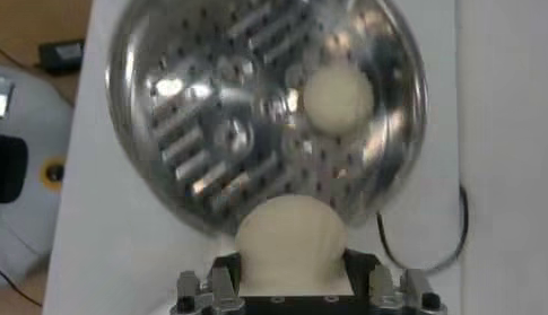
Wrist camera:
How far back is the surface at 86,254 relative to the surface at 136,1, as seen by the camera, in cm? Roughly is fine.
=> 15 cm
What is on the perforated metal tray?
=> A round, pale, bun-like item is on the perforated metal tray.
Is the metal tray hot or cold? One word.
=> Can't tell.
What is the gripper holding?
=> The gripper is holding a pale, rounded, bun-like item.
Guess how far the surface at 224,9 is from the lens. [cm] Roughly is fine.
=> 42 cm
